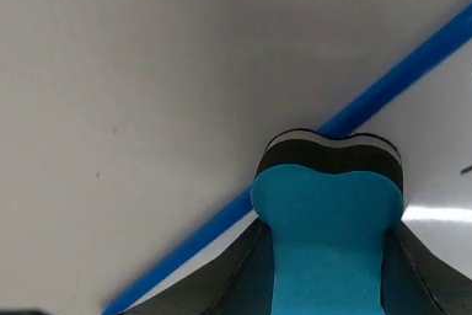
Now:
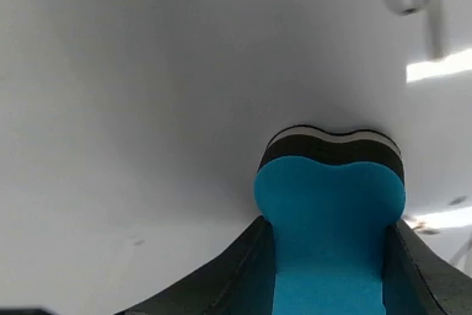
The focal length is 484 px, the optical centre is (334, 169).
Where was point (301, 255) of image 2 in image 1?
moved
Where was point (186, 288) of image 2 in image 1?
on the gripper
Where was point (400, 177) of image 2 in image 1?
moved
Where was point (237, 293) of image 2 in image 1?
on the gripper
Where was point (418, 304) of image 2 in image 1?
on the gripper
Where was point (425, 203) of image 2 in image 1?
out of view
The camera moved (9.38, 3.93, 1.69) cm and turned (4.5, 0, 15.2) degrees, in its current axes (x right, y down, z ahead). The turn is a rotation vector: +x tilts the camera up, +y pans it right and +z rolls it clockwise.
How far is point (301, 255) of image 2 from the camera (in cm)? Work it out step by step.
In image 1: it moved, so can't triangulate
Depth by eye ≈ 14.0 cm
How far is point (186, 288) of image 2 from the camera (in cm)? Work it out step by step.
In image 1: it moves with the camera, so can't triangulate
Depth by eye ≈ 8.9 cm
